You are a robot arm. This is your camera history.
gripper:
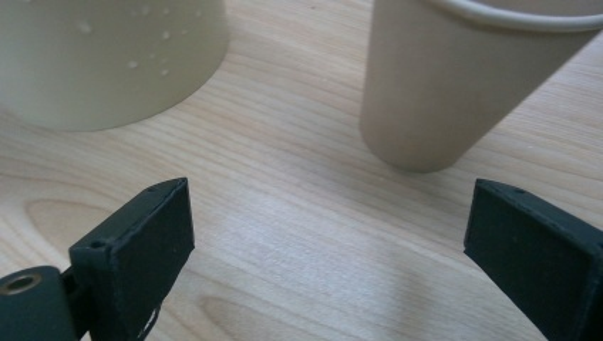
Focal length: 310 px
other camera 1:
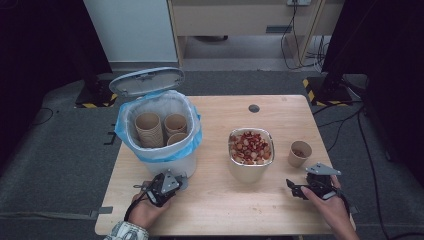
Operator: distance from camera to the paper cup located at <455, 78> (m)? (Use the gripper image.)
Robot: 0.090m.
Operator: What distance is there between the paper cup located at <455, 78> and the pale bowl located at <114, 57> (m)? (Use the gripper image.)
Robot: 0.127m.
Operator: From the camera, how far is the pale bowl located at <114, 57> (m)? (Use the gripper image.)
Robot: 0.124m.
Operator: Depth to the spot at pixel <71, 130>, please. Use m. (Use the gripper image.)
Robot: 0.150m.
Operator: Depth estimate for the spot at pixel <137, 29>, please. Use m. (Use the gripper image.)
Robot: 0.122m.
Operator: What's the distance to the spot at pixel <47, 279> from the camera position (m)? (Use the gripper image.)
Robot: 0.055m.
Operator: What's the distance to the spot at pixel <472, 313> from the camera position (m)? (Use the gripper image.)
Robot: 0.114m.
